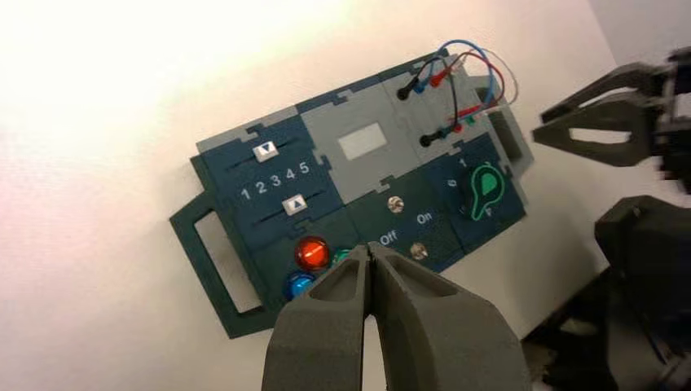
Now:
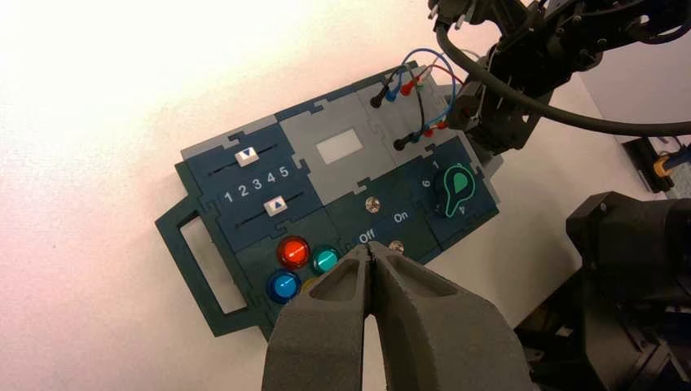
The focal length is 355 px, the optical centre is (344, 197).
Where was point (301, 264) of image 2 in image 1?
[320, 266]
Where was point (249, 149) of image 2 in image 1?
[268, 144]
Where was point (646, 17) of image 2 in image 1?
out of view
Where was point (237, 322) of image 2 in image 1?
[253, 324]
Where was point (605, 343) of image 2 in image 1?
[628, 353]
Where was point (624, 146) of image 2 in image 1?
hidden
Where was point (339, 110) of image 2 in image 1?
[363, 102]
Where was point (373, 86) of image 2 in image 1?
[401, 76]
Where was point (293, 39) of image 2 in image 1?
[315, 20]
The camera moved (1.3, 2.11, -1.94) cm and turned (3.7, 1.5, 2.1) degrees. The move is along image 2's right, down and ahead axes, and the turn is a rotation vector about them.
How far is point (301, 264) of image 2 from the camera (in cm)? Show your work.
Match in image 1: (320, 266)
Lens distortion: small
Without the rotation = (320, 266) rotated by (-3.7, -1.5, -2.1) degrees = (313, 291)
Shift in y = 291 - 264 = 27 px
Pixels from centre = 291 - 197 = 94 px
Depth = (focal length * move down - pixels from centre * move ahead) / shift = (355 * 2.11 - 94 * (-1.94)) / 27 = (749.05 - (-182.36)) / 27 = 931.41 / 27 = 34.5 cm
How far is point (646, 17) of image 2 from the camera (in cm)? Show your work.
Match in image 1: out of view, so can't triangulate
Depth ≈ 21.7 cm
